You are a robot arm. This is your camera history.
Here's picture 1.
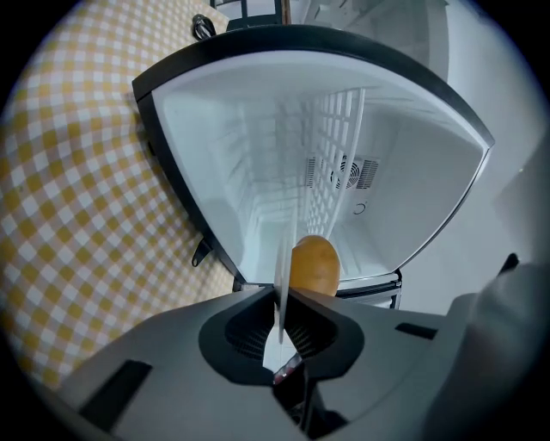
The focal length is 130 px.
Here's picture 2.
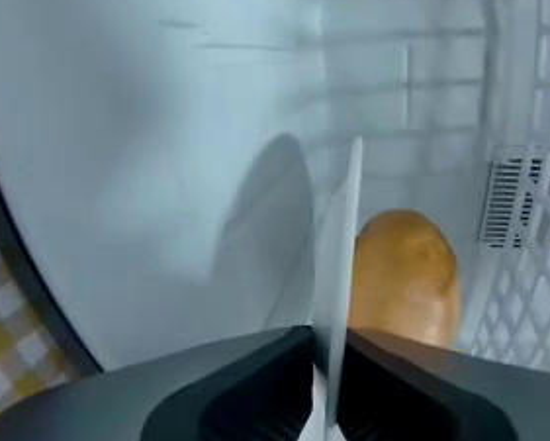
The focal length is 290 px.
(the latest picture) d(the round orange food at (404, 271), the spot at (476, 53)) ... 7 in
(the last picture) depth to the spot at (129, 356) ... 3 in
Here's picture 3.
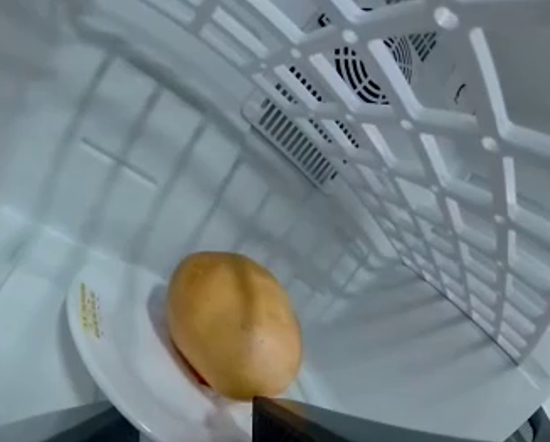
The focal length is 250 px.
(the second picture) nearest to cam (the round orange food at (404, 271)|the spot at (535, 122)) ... the round orange food at (404, 271)
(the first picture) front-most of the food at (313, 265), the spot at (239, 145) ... the food at (313, 265)
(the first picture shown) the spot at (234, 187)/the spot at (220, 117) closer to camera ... the spot at (220, 117)
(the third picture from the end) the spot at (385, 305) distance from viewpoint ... 10 in
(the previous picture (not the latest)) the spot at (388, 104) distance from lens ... 8 in
